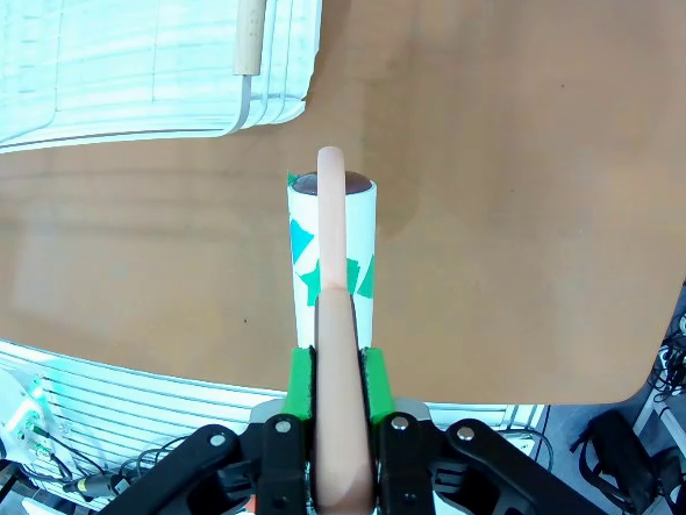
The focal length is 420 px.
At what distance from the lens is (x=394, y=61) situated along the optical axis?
0.999 ft

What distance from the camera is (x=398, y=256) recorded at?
1.192 ft

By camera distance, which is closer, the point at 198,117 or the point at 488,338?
the point at 198,117

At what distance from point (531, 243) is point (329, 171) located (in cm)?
24.6

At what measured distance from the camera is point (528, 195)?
0.334 meters

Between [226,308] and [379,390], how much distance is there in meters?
0.304

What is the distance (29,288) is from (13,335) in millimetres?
104

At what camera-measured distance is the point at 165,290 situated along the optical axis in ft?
1.297

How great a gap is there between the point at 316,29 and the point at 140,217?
23.4 cm

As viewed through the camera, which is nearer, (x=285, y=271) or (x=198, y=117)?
(x=198, y=117)

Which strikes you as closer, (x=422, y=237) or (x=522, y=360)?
(x=422, y=237)

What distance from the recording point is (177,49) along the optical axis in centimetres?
31.0

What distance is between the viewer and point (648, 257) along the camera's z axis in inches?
13.42

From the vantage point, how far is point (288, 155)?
339 mm

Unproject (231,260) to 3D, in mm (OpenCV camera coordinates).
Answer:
(-102, 3, 378)

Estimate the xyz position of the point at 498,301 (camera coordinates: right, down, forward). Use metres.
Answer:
(0.144, 0.041, 0.371)

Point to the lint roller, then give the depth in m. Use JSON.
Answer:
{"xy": [331, 256], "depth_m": 0.166}

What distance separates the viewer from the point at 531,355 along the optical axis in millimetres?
389
